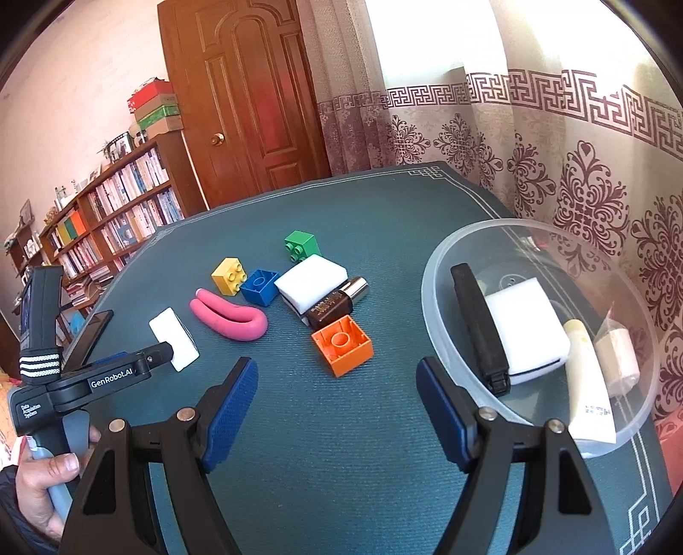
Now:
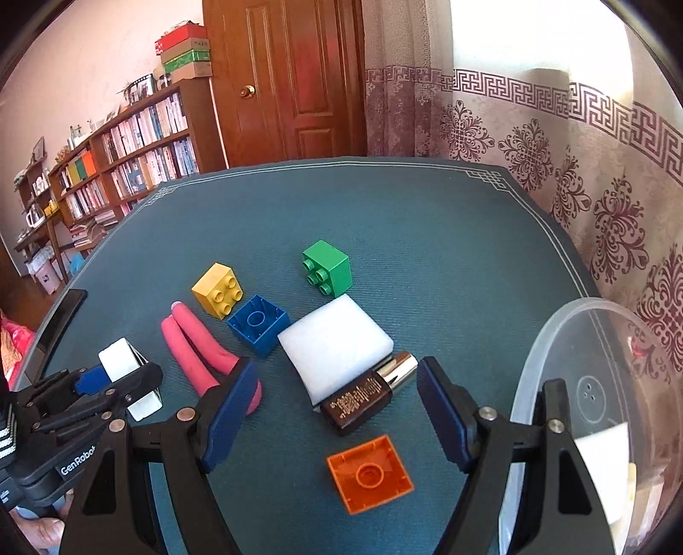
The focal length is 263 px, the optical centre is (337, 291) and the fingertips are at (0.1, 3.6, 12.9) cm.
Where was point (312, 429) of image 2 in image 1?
[303, 336]
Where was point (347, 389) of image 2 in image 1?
[321, 301]
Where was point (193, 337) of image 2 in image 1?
[214, 306]
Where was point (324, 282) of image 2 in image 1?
[301, 255]
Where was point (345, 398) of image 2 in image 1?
[320, 304]
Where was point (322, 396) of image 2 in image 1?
[306, 308]
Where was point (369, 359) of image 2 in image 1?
[333, 284]
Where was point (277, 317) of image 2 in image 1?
[272, 276]
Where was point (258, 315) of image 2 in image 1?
[260, 279]
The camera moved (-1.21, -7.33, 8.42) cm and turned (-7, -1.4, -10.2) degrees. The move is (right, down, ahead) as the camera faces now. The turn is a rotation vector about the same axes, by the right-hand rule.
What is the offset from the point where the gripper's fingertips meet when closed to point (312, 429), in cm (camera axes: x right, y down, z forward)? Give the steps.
Match in image 1: (303, 336)
Lens distortion: too large to triangulate
Estimated depth ~ 13.6 cm
Right of the camera ~ -1.4 cm
Down from the camera ~ 7.9 cm
From the fingertips = (right, down, depth) - fingertips = (-1.4, 7.9, 13.6) - (0.1, 3.6, 12.9) = (-1.5, 4.3, 0.7) cm
Between the fingers? no
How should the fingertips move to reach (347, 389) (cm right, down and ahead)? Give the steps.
Match in image 1: (321, 301)
Lens distortion: small
Without the rotation = (321, 301) rotated by (7, 1.4, 10.2) degrees = (329, 267)
Disparity in y = 267 - 389 = -122 px
Pixels from centre = 267 - 291 = -24 px
Depth = (focal length * move down - pixels from centre * move ahead) / disparity = (263 * (-7.33) - (-24) * 8.42) / (-122) = (-1927.79 - (-202.08)) / (-122) = -1725.71 / (-122) = 14.1 cm
Right of the camera ~ 0.6 cm
Down from the camera ~ 5.6 cm
From the fingertips = (right, down, depth) - fingertips = (0.6, 5.6, 14.1) - (0.1, 3.6, 12.9) = (0.5, 2.0, 1.2) cm
Between the fingers? no
